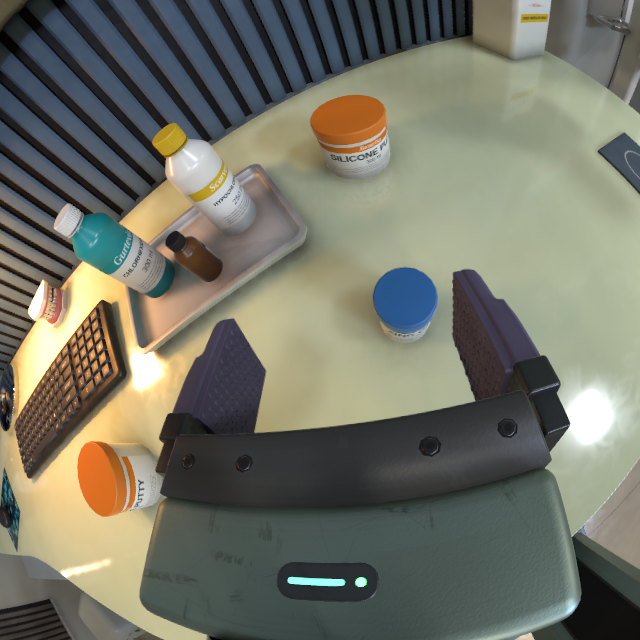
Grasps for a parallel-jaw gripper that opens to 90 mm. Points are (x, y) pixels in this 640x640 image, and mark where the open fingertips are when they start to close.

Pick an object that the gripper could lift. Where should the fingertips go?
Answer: [[314, 143], [391, 127]]

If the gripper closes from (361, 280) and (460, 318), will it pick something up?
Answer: Yes

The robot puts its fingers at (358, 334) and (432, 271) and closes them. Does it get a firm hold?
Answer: Yes

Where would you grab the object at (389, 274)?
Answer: [[362, 310], [447, 311]]

